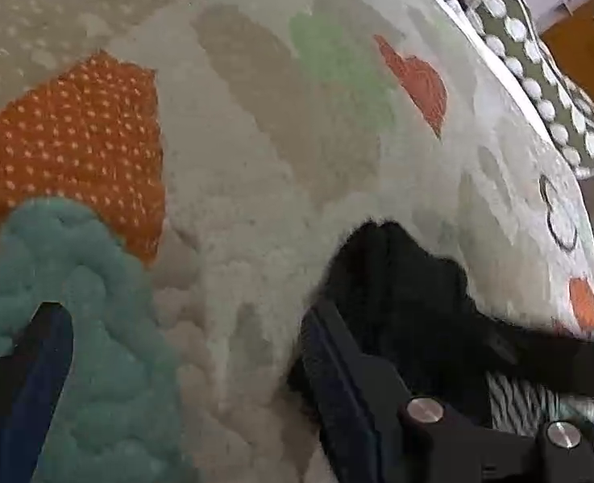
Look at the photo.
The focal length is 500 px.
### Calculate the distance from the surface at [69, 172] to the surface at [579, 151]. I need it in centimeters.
86.5 cm.

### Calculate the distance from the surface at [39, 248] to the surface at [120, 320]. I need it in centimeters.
3.0 cm.

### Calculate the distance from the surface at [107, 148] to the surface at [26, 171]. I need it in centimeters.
3.2 cm.

